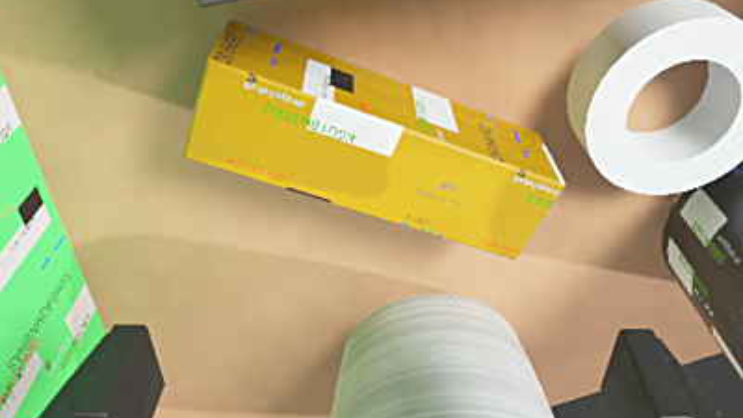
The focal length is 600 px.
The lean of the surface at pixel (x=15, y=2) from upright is 90 deg.
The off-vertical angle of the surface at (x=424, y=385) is 3 deg.
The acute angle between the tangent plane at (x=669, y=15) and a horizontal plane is 89 deg.
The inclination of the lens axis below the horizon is 55 deg.
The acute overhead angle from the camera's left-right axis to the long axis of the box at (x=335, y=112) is 21 deg.
